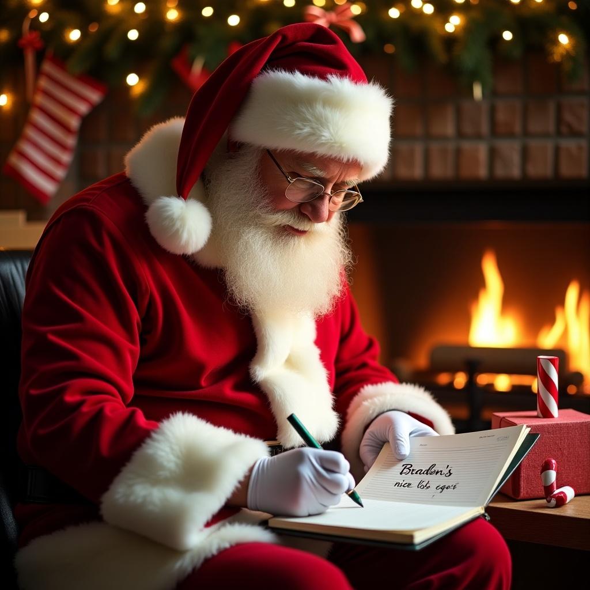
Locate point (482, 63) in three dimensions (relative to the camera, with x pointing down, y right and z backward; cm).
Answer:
(-87, 71, -264)

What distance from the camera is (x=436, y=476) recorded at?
3.89 ft

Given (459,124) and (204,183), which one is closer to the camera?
(204,183)

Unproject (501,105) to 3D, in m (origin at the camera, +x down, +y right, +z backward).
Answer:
(-0.74, 0.81, -2.73)

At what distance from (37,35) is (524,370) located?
2459 millimetres

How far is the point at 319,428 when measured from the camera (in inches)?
52.9

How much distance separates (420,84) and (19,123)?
1763 mm

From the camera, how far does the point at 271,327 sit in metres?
1.32

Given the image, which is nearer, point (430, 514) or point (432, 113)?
point (430, 514)

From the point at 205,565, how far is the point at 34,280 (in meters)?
0.54

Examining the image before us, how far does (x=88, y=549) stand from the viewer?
104cm

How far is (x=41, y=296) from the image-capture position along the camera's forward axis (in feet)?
3.67

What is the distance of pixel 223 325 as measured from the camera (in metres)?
1.30

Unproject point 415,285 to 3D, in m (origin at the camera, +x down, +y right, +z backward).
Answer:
(-0.04, 0.56, -3.22)

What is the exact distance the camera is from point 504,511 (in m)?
1.29

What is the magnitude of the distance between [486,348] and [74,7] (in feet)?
7.56

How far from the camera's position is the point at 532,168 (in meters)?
2.74

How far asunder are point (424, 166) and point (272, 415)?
5.91ft

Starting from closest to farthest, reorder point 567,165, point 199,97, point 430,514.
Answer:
point 430,514 < point 199,97 < point 567,165

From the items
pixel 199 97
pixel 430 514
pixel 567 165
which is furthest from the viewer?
pixel 567 165

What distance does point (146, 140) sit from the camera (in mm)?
1348

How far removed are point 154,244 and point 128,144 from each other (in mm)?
1956

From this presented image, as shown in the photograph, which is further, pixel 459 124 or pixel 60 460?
pixel 459 124
